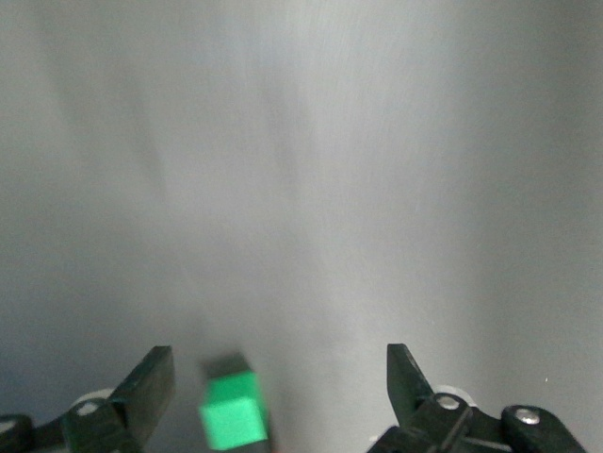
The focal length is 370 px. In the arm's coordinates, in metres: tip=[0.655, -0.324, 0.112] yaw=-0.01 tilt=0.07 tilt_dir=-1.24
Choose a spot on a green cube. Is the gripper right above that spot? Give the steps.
Green cube: pixel (233, 412)
Where the gripper would land: (287, 290)
Gap right in the picture ≈ -0.040 m
Gap up in the picture ≈ -0.080 m
Picture right, in the arm's axes = (cos(yaw), sin(yaw)) = (cos(-0.01), sin(-0.01)) = (1.000, -0.010)
Picture up, in the arm's axes = (-sin(yaw), cos(yaw)) = (0.010, 1.000)
Move = gap right · picture right + gap up · picture up = -0.040 · (1.000, -0.010) + (-0.080) · (0.010, 1.000) = (-0.041, -0.080) m
New position = tip + move = (0.655, -0.324) + (-0.041, -0.080) = (0.614, -0.404) m
Distance to move = √((-0.041)² + (-0.080)²) = 0.090 m
Lined up (within 0.02 m)? 0.090 ≥ 0.02, so no
